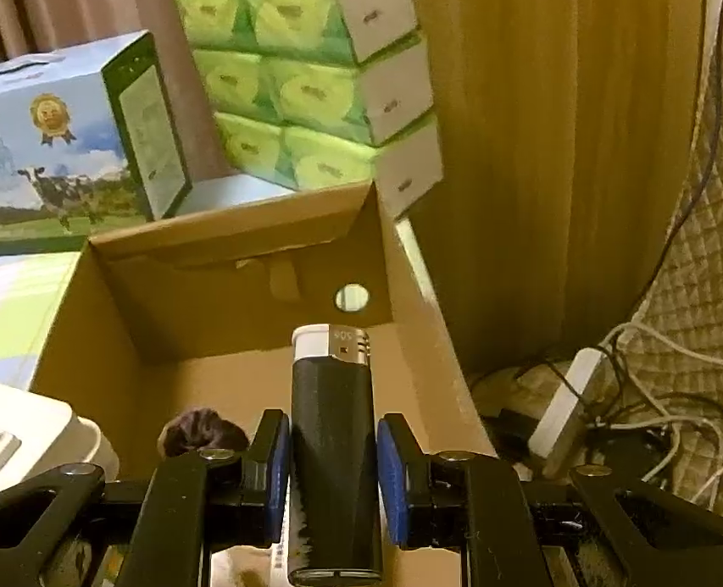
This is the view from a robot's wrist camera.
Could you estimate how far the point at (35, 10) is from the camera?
1.262 meters
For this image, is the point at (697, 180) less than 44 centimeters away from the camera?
No
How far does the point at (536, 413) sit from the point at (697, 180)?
0.353 meters
